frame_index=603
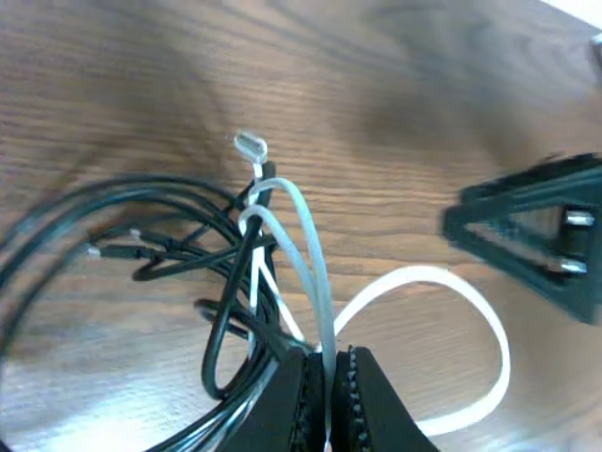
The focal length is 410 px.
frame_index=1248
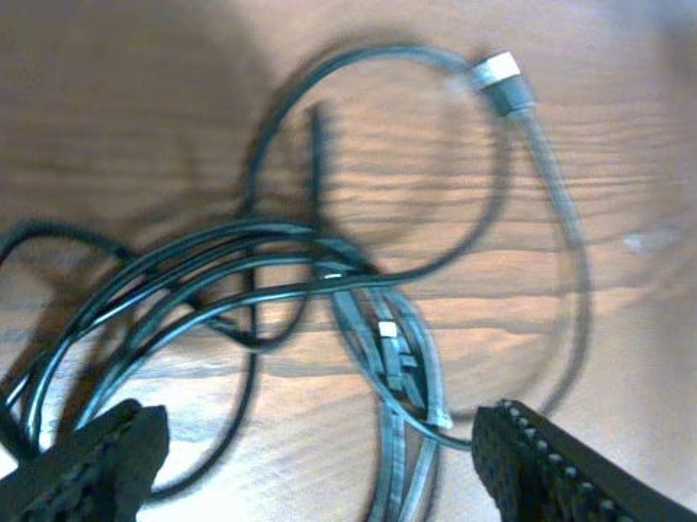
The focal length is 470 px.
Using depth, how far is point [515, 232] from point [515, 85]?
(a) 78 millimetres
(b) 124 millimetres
(a)
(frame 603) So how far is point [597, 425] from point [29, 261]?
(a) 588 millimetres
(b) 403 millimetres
(a)
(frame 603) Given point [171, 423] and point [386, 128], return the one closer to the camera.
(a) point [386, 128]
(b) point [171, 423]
(b)
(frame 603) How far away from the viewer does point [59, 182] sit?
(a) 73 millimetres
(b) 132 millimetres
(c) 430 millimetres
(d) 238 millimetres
(d)
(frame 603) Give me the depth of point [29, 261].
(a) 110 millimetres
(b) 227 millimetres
(b)
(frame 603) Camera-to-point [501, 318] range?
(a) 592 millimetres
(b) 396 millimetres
(b)
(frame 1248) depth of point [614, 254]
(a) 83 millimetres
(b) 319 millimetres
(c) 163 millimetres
(b)
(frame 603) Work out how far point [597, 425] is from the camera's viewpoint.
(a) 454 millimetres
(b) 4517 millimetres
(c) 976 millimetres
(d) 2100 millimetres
(a)
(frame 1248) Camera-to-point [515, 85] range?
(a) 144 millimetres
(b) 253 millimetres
(b)
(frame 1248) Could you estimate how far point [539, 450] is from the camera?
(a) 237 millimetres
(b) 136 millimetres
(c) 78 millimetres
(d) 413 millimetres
(c)
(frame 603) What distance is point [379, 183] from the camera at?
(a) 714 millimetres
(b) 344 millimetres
(b)
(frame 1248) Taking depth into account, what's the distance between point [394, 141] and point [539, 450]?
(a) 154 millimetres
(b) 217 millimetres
(a)
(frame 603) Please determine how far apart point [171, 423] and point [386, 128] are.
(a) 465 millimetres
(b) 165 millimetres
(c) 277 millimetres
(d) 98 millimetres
(c)
